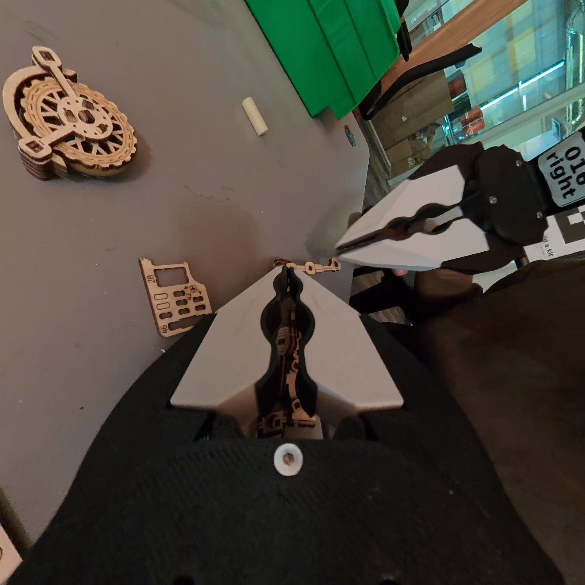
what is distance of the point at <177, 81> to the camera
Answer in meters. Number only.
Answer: 0.153
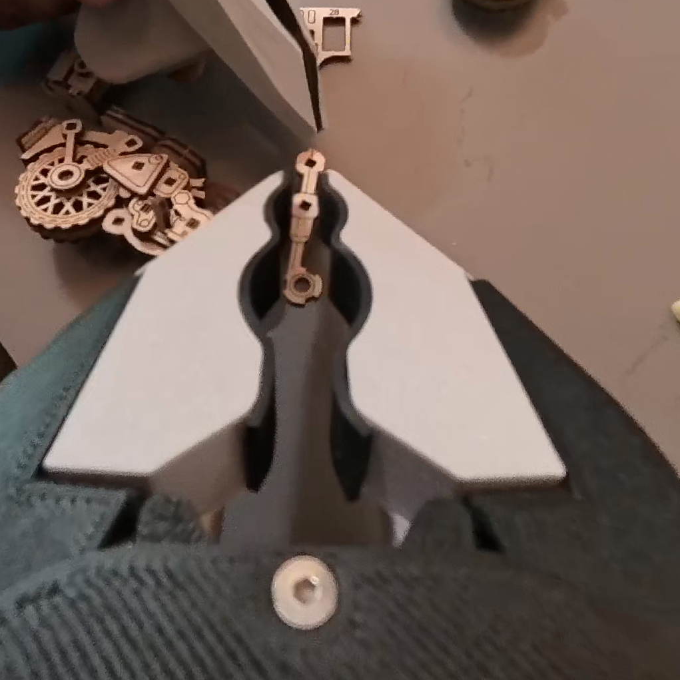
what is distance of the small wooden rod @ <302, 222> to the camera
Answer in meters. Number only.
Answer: 0.131
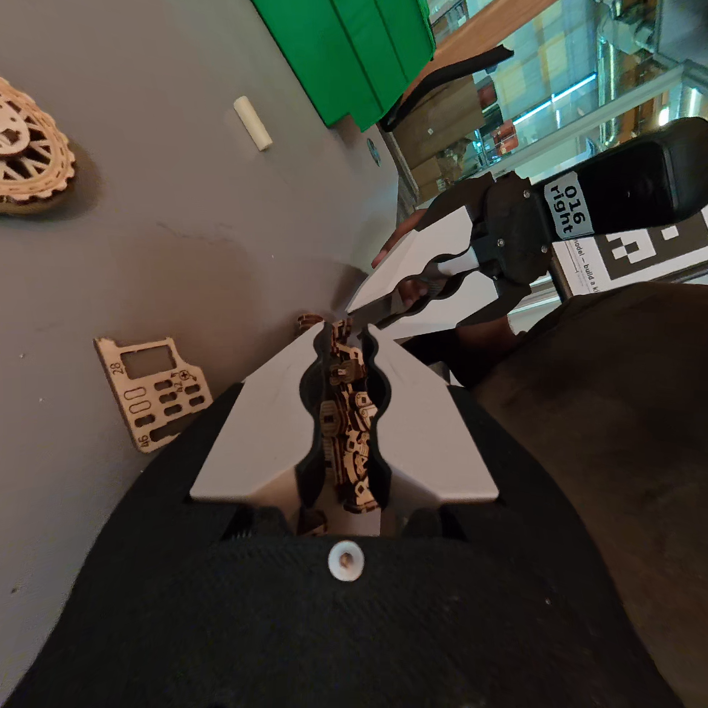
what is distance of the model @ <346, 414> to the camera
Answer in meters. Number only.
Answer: 0.159
